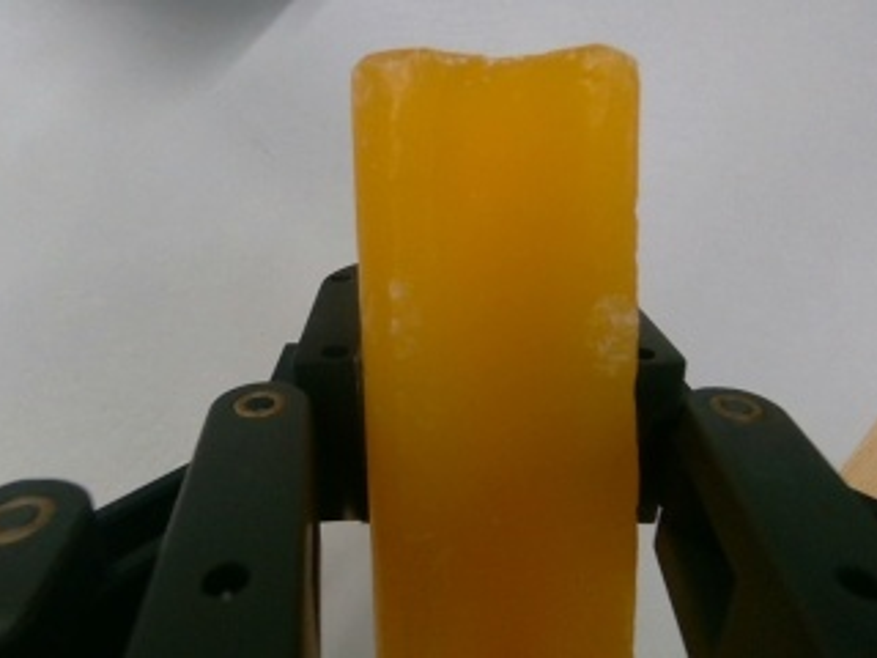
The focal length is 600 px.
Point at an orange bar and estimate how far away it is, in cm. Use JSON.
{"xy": [500, 138], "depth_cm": 6.9}
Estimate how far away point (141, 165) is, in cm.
18.8
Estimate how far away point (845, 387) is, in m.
0.203
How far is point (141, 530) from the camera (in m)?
0.071
